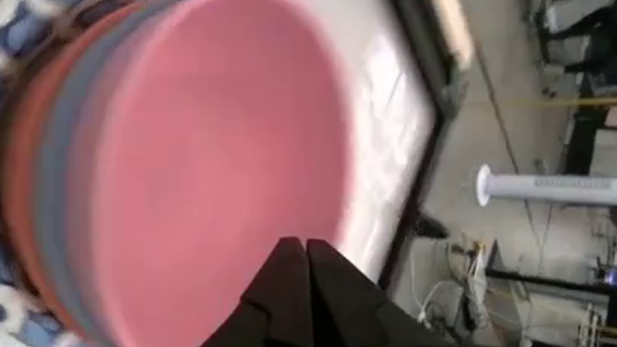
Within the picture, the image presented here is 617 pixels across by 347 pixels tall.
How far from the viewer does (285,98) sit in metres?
0.231

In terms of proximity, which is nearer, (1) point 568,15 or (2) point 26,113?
(2) point 26,113

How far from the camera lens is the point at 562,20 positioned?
3798 mm

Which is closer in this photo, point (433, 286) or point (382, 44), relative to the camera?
point (382, 44)

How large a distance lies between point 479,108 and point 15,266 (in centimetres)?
309.0

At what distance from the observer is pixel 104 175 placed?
13.4 centimetres

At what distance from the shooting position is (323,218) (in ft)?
0.794

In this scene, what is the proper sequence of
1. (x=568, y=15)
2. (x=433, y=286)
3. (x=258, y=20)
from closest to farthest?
(x=258, y=20) → (x=433, y=286) → (x=568, y=15)

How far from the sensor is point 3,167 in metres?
0.164

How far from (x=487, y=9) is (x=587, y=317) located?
180.8 centimetres

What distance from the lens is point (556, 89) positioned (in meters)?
3.950

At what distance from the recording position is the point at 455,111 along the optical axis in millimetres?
638

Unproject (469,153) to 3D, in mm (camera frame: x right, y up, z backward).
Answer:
(907, 110, -2924)

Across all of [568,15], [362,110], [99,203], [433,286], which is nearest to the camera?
[99,203]

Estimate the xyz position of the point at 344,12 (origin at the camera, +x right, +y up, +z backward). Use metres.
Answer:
(0.031, 0.145, -0.448)

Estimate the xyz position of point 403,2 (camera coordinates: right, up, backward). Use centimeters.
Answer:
(9.5, 17.6, -51.6)

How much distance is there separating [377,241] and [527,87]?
358.4 cm

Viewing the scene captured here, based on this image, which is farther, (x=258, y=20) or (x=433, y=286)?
(x=433, y=286)

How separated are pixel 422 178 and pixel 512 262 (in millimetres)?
3318

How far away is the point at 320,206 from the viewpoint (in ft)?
0.796

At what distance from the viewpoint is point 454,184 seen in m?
2.772

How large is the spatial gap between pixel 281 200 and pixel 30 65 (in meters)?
0.131

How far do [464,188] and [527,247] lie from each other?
1266 mm
